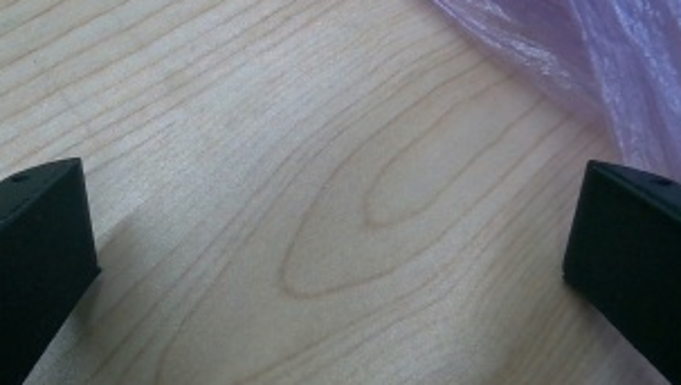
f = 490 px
(1) Looking at this photo, what's the depth of the spot at x=327, y=167?
Solution: 127 mm
(2) Can you tell how far the spot at x=542, y=172 is from the camera?
Solution: 136 mm
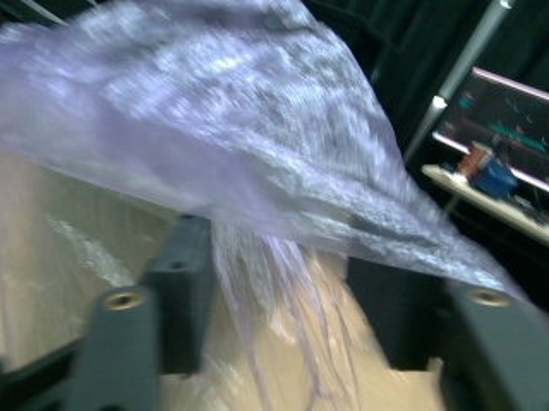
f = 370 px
(3) Looking at this photo, what's the depth of the spot at x=441, y=173?
Solution: 1520 mm
(4) Can you tell how far the spot at x=494, y=192 is from the camera?
Solution: 1498 mm
